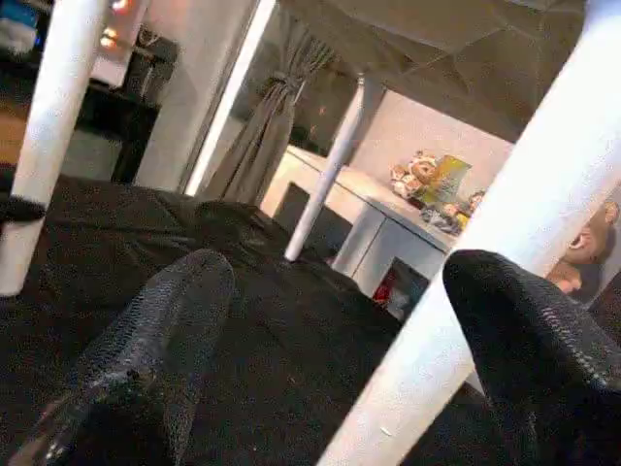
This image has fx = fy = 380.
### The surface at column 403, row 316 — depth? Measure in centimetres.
78.9 centimetres

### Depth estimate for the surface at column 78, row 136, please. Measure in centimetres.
148.7 centimetres

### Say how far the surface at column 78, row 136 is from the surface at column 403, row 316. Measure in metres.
1.418 metres

